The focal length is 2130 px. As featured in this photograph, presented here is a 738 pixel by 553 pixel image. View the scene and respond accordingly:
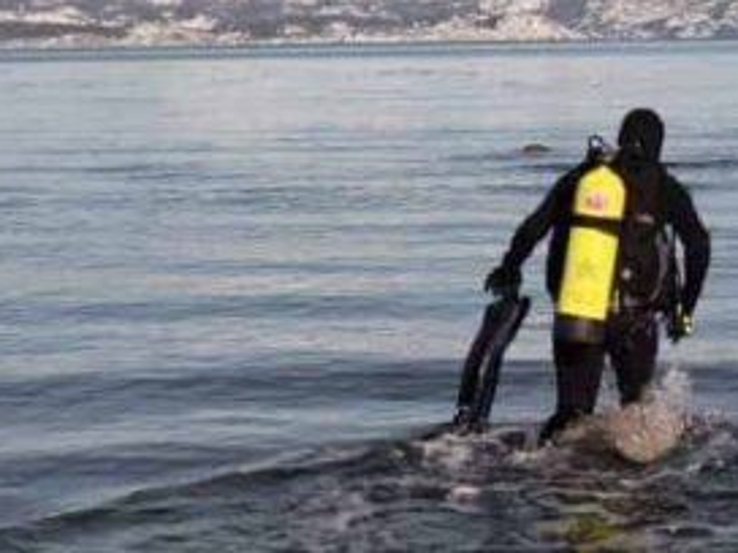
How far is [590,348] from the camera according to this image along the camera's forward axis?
43.4ft

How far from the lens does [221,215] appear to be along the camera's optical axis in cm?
3535

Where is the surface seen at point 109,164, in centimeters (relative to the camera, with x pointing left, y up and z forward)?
(614, 268, 5225)

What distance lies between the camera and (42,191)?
42.8 meters

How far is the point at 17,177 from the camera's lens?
47609 mm

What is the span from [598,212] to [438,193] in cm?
2602

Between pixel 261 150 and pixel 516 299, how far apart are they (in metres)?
44.3

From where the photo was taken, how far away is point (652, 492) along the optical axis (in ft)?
40.7

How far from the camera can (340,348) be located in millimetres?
19801

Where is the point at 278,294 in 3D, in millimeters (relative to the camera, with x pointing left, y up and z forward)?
(997, -202, 24188)

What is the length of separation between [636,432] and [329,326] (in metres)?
8.14

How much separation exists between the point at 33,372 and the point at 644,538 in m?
8.68

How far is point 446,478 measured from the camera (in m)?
13.1

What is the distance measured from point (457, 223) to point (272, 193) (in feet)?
29.4

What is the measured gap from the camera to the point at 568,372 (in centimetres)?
1340

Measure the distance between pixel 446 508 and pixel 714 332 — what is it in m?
8.74

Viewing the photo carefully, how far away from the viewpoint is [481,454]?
1384cm

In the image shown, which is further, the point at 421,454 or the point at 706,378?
the point at 706,378

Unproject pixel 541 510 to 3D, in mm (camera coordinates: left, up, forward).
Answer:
(-977, -1329, 12022)
